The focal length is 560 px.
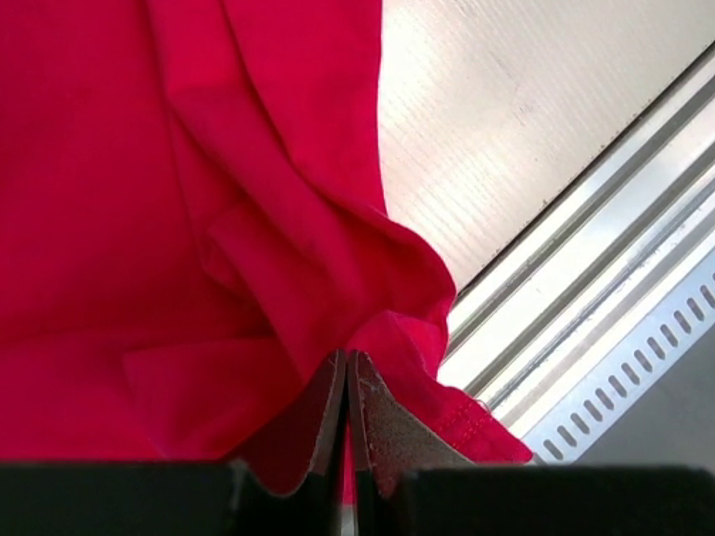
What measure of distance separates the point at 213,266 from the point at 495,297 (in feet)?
0.506

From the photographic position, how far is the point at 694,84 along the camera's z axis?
0.320 meters

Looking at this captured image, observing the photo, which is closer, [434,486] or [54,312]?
[434,486]

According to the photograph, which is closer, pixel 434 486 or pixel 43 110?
pixel 434 486

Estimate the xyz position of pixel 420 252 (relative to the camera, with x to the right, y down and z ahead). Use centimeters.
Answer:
(2.7, -0.7, 24.4)

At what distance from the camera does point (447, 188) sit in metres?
0.298

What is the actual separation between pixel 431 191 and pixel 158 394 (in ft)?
0.559

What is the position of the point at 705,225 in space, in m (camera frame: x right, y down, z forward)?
(0.207, -0.025, 0.333)

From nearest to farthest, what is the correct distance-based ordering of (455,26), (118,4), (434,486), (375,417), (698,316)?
(434,486)
(375,417)
(118,4)
(455,26)
(698,316)

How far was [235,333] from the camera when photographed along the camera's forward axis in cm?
26.8

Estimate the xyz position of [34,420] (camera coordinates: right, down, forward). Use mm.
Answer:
(-152, 72, 256)

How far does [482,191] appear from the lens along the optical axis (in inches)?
11.90

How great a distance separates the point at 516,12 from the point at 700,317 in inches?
8.37

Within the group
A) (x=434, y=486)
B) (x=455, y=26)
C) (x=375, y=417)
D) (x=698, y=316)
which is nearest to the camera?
(x=434, y=486)

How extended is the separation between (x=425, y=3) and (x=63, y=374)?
25.1 cm

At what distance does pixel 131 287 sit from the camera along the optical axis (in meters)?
0.260

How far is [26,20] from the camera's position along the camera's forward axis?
0.239 m

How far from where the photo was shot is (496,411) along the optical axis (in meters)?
0.322

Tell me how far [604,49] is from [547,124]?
1.98 inches

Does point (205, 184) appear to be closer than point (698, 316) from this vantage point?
Yes

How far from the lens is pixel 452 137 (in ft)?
0.967

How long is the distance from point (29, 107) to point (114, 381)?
12.8cm

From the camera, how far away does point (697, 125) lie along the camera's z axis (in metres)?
0.323
